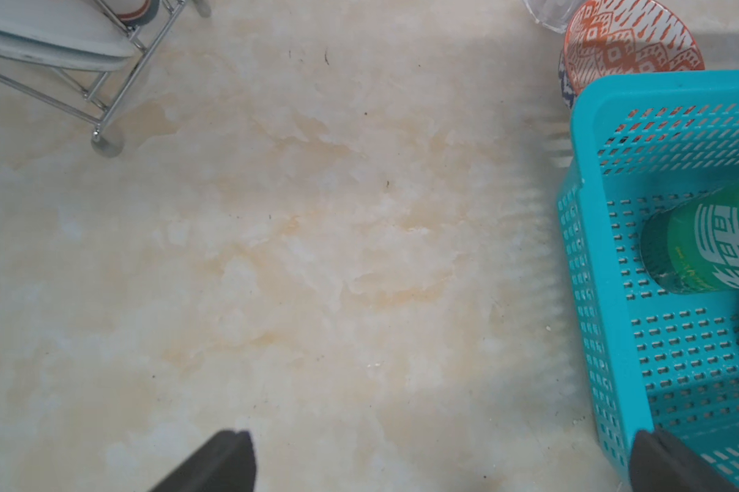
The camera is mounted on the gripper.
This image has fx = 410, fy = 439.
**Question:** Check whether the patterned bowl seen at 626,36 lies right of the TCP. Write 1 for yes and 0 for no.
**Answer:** 1

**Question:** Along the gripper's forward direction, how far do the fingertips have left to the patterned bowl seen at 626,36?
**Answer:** Roughly 29.6 cm.

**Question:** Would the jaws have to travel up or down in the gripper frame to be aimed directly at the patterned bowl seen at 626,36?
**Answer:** Up.

